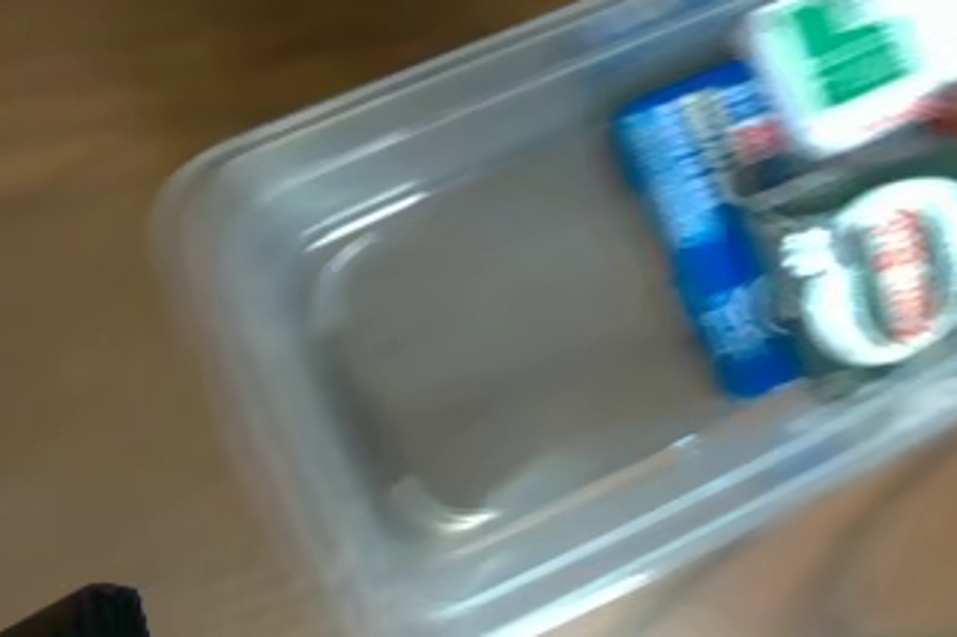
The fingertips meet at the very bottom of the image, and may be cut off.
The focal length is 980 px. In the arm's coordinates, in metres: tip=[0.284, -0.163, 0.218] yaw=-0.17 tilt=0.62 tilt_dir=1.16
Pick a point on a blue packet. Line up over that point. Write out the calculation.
Blue packet: at (698, 136)
Spot straight below the gripper: (466, 489)
Error right in the image ~ 0.068 m
Error up in the image ~ 0.111 m
Image right, in the arm's axes = (cos(yaw), sin(yaw)) = (cos(-0.17), sin(-0.17)) = (0.986, -0.169)
Image up, in the arm's axes = (-sin(yaw), cos(yaw)) = (0.169, 0.986)
Move = error right * image right + error up * image up = 0.068 * (0.986, -0.169) + 0.111 * (0.169, 0.986) = (0.086, 0.098) m
Goal = tip + move = (0.284, -0.163) + (0.086, 0.098) = (0.370, -0.065) m
Length of the move = sqrt(0.086**2 + 0.098**2) = 0.130 m
Lined up to begin with (within 0.02 m)? 0.130 >= 0.02, so no
